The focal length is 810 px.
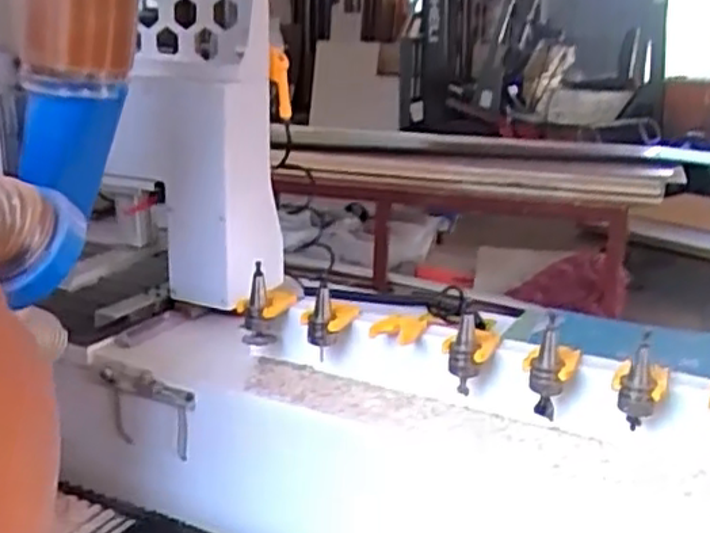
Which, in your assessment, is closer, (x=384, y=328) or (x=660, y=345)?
(x=384, y=328)

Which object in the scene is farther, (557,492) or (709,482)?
(557,492)

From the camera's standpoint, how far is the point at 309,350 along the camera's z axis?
141.4cm

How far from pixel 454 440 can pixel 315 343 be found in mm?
284

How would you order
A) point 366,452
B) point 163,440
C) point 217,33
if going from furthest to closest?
point 217,33
point 163,440
point 366,452

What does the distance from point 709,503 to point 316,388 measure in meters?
0.64

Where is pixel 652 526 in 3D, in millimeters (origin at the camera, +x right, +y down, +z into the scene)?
(437, 382, 1195)

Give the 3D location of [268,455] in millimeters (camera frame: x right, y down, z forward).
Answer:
(-156, 341, 1468)

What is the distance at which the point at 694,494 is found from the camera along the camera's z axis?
113.7 cm

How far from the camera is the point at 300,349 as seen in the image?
140.4cm

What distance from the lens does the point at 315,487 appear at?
1480mm

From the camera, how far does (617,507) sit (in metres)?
1.23

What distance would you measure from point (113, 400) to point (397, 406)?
22.37 inches

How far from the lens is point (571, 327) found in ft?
5.40

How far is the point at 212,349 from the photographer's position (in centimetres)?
157.6

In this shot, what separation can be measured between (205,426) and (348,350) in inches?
11.97

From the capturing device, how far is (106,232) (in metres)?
1.91

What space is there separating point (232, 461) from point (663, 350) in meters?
0.83

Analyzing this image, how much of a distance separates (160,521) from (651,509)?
2.474 ft

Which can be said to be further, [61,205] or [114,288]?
[114,288]

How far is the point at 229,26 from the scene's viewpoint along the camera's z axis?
172.5 centimetres

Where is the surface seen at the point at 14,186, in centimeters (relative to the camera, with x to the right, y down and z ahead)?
(-40.9, -9.6, 97.0)

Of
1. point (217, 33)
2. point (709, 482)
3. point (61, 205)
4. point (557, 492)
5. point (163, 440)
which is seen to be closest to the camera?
point (61, 205)
